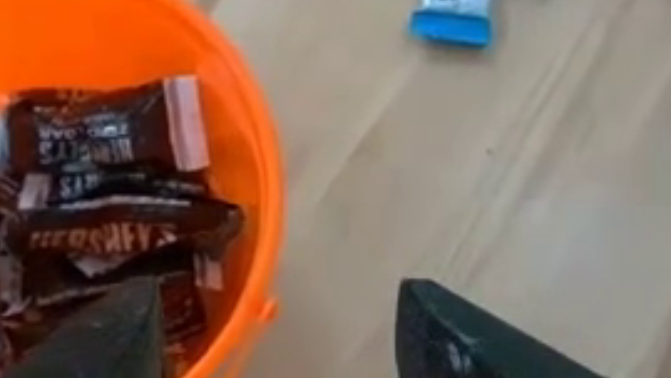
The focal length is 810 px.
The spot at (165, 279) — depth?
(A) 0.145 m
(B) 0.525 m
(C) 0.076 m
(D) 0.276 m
D

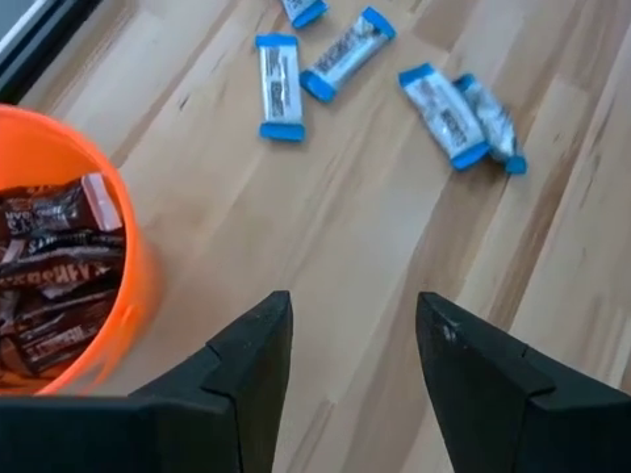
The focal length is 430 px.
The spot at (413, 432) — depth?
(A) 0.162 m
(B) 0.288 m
B

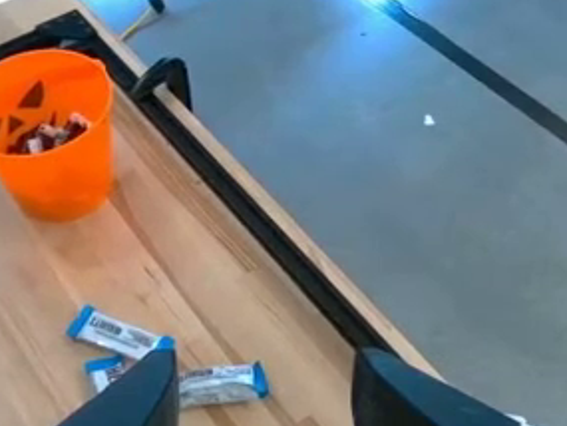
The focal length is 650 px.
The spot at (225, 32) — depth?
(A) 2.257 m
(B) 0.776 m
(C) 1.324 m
A

